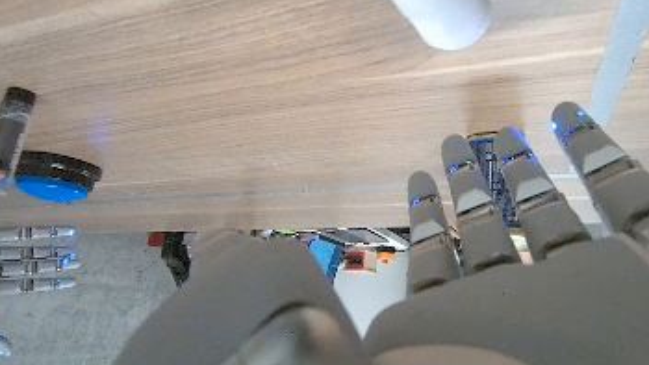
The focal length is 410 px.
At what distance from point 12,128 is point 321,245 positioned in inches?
64.10

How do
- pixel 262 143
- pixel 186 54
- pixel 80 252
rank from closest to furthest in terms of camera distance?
pixel 186 54, pixel 262 143, pixel 80 252

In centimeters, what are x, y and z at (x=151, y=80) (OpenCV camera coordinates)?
(-12.3, -7.0, 32.0)

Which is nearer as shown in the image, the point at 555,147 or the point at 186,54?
the point at 186,54

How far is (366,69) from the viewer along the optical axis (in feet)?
0.880

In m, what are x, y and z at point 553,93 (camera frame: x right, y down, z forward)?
(0.162, -0.058, 0.267)

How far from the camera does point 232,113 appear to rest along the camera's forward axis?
362 millimetres

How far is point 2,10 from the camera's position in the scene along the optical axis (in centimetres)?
26.1

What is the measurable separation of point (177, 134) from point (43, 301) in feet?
3.421

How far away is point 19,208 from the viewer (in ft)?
2.862

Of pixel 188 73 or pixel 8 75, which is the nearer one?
pixel 188 73

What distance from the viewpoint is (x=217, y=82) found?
0.311m

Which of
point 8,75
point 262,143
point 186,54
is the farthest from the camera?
point 262,143

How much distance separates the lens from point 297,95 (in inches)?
12.42

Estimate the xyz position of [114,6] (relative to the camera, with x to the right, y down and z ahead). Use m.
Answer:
(-0.113, -0.090, 0.243)

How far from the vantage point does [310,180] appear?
1.737 ft

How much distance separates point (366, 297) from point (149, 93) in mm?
2431

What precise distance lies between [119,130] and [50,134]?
82 millimetres

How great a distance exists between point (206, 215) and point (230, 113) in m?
0.473

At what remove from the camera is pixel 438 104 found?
302 millimetres

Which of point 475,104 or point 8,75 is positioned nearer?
point 475,104

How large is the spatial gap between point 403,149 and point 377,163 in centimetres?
5.4

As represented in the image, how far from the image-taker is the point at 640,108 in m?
0.271
